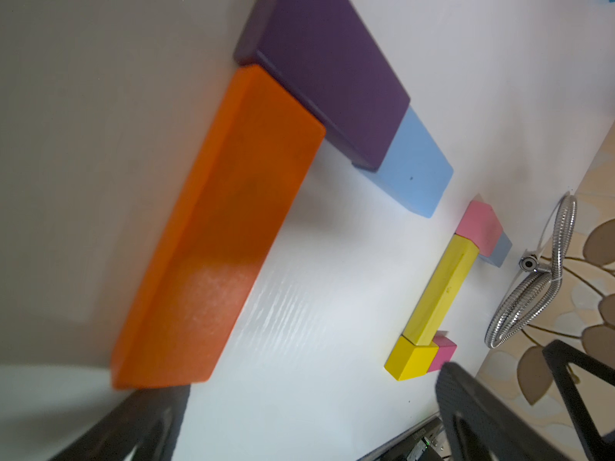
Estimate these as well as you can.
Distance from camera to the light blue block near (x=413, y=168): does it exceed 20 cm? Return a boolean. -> False
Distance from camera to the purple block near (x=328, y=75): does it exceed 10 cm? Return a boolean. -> False
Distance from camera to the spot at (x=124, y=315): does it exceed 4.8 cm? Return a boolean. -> True
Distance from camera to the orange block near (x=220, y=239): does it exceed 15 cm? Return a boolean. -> False
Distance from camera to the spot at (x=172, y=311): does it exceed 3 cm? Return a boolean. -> True
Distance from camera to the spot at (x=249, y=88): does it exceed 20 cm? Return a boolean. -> False
